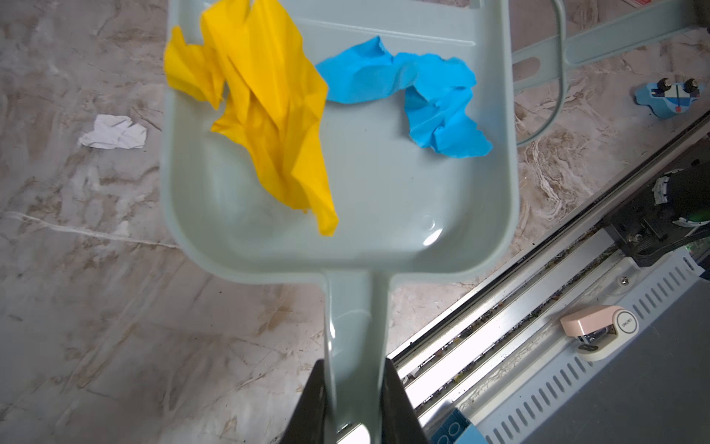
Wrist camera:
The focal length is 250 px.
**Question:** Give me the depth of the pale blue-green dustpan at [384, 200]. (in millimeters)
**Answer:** around 110 mm

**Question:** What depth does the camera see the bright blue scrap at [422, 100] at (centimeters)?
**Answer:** around 10.0 cm

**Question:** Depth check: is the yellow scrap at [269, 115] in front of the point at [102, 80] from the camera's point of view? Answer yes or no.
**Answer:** yes

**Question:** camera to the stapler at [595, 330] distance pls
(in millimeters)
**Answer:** around 263 mm

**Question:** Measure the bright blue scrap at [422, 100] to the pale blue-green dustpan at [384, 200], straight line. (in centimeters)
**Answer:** around 4.0 cm

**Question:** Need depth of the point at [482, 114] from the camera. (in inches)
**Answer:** around 4.3 in

